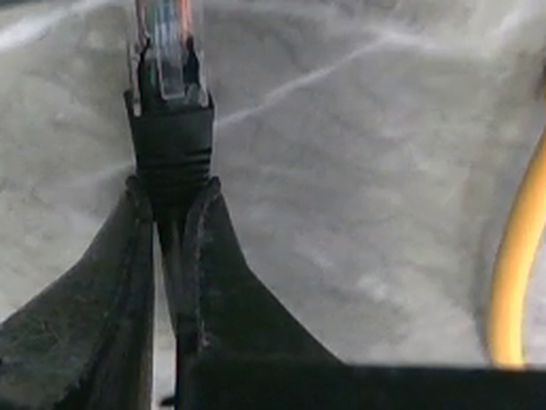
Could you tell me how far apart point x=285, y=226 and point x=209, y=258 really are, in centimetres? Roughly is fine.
Around 5 centimetres, point to point.
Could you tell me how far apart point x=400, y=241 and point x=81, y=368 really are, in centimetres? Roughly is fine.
Around 10 centimetres, point to point.
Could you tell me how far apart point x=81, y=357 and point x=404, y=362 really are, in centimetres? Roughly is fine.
Around 12 centimetres, point to point.
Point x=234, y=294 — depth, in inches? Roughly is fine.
The camera is 4 inches from point x=234, y=294.
